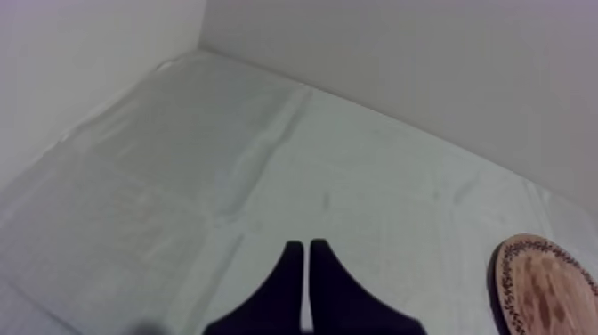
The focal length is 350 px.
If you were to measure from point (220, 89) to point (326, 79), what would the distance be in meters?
0.193

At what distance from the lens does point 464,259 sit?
0.377m

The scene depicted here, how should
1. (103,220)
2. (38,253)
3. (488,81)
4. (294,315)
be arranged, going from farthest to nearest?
1. (488,81)
2. (103,220)
3. (38,253)
4. (294,315)

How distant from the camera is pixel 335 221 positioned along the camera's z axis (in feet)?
1.254

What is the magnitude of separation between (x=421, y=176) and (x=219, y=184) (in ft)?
0.959

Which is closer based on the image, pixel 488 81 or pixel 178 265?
pixel 178 265

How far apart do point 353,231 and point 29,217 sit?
0.364m

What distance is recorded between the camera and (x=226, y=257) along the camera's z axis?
12.39 inches

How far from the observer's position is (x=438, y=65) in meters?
0.537

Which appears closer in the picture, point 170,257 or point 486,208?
point 170,257

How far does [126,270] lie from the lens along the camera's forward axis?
279mm

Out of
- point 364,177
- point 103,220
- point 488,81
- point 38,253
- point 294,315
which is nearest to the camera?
point 294,315

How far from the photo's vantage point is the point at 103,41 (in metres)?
0.400

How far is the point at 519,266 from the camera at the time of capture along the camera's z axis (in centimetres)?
36.9

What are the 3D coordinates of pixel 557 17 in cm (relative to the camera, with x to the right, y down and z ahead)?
(43.8, -25.9, 41.7)

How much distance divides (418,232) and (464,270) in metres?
0.076

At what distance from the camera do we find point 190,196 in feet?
1.197

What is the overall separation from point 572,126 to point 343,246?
1.717ft

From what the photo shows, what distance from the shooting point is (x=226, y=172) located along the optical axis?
0.405 m

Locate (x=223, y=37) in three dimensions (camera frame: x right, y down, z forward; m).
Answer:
(-0.147, -0.259, 0.628)

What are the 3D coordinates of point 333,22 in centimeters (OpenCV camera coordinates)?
(5.9, -25.5, 55.5)

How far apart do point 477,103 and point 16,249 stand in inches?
27.63

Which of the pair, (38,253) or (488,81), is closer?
(38,253)
